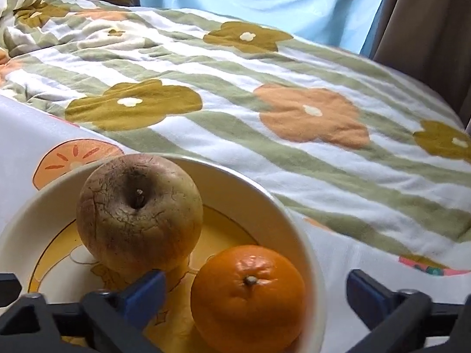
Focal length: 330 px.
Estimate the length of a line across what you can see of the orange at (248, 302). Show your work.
True size ≈ 5.6 cm
Edges: (190, 302), (304, 302)
Apparent size = 304 - 190 = 114 px
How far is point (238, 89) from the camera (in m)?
0.728
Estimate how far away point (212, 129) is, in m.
0.601
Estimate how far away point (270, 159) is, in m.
0.582
